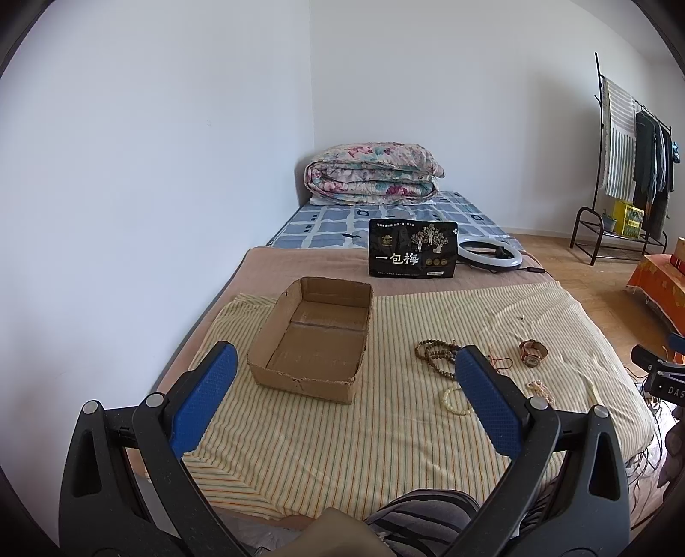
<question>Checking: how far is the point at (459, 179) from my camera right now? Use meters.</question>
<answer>1.72 meters</answer>
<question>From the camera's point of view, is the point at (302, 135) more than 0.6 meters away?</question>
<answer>yes</answer>
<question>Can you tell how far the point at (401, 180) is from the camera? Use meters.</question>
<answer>1.33 meters</answer>
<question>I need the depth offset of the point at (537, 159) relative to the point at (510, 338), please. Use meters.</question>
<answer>1.08 meters</answer>
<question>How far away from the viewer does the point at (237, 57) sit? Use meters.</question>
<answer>0.57 meters</answer>
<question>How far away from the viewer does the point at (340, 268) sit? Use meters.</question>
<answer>0.75 meters</answer>
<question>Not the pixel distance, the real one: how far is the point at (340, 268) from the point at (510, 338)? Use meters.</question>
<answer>0.48 meters</answer>
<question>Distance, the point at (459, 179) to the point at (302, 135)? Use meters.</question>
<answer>1.15 meters</answer>
